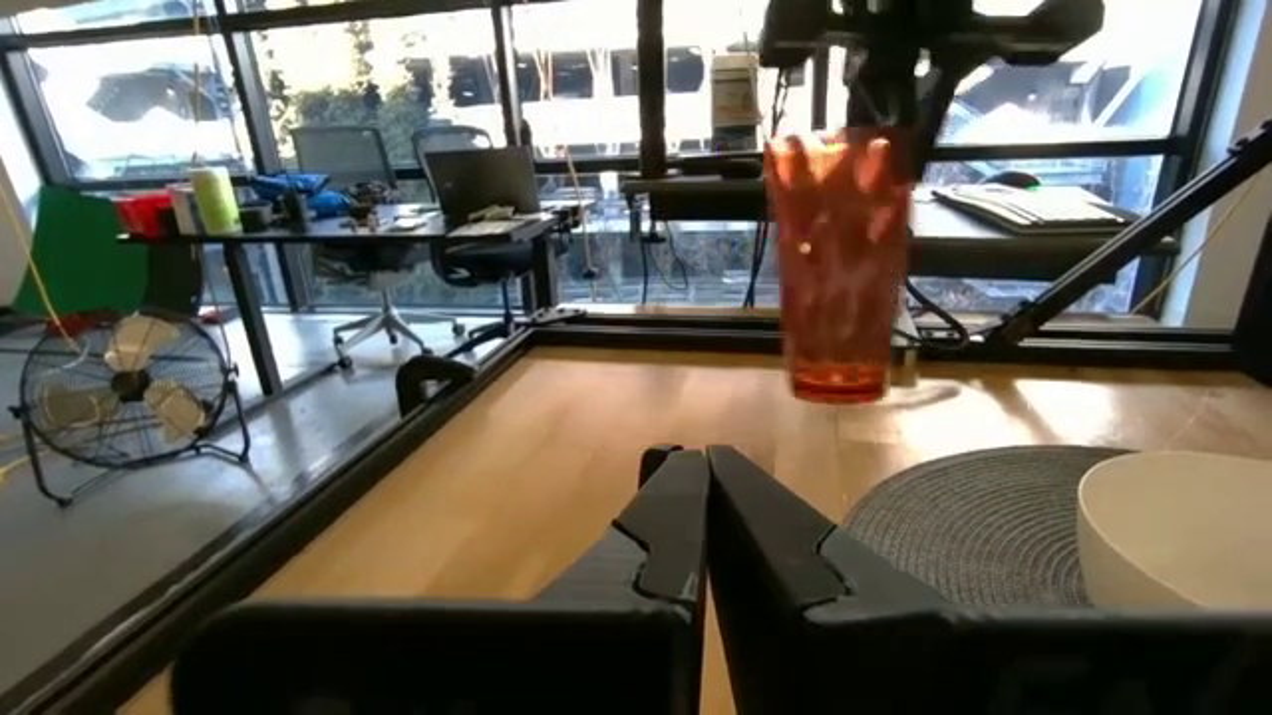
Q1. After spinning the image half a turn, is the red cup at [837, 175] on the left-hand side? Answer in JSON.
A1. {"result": "yes"}

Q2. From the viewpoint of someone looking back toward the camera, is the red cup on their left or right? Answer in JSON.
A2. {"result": "left"}

